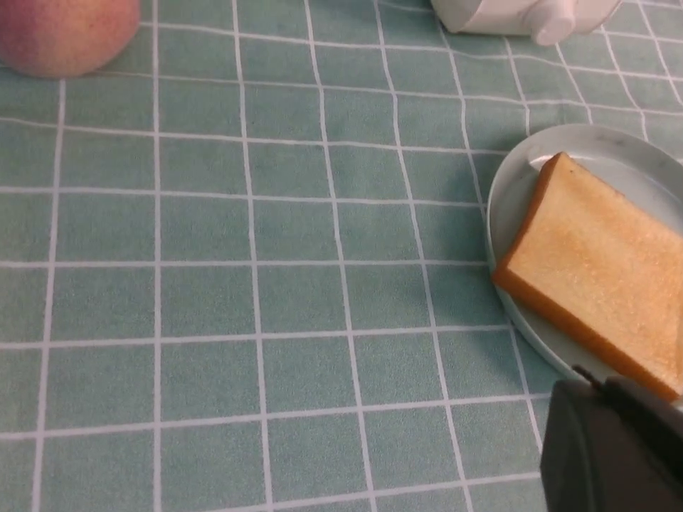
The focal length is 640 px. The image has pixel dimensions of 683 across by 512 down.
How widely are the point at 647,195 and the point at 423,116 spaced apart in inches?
6.54

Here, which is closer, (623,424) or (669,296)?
(623,424)

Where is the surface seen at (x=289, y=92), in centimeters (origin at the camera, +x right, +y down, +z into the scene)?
(-3.2, -10.0, 39.3)

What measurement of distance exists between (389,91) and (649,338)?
0.710 feet

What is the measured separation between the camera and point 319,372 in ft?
1.055

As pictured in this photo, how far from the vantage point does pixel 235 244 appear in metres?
0.336

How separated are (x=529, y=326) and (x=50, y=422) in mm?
243

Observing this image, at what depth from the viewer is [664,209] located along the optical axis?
1.446ft

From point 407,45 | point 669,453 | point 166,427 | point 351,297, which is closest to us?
point 669,453

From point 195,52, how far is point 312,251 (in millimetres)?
140

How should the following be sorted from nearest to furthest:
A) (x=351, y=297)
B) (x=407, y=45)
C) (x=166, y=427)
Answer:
(x=166, y=427) → (x=351, y=297) → (x=407, y=45)

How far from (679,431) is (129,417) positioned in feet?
0.784

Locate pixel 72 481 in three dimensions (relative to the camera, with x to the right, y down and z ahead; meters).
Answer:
(-0.110, 0.092, 0.263)

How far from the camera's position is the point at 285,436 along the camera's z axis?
0.990 feet

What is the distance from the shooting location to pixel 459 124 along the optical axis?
1.404ft

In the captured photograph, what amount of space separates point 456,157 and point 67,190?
9.13 inches

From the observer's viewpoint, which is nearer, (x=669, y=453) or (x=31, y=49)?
(x=669, y=453)

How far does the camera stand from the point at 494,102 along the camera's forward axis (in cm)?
44.9

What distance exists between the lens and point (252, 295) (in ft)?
1.074

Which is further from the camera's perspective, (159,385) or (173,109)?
(173,109)

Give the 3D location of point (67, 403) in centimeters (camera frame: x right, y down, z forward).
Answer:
(-11.7, 6.3, 27.5)

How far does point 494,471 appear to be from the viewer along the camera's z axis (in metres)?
0.331

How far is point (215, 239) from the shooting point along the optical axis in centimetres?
33.4
